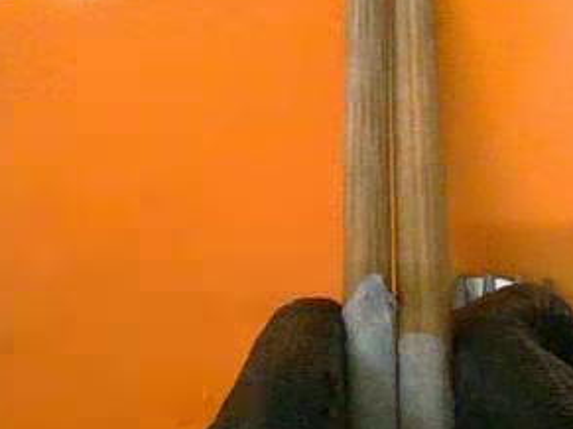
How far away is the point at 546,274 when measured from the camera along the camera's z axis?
139 millimetres

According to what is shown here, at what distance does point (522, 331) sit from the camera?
0.270 feet

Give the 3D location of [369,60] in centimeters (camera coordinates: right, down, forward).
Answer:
(1.2, -2.2, 11.5)

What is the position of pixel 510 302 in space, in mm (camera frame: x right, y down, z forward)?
(26, 10, 89)

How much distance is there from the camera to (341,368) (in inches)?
3.16

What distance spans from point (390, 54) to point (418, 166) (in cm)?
2.3

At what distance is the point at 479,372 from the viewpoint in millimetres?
77

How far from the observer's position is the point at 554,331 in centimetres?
8.7

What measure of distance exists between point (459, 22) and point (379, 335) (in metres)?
0.070

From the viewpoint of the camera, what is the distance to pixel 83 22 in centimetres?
13.3

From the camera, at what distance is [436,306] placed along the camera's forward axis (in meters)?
0.088

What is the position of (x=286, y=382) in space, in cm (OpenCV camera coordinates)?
(0.0, 1.6, 7.5)

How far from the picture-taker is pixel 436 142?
10.8 centimetres

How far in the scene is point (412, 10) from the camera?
12.1cm
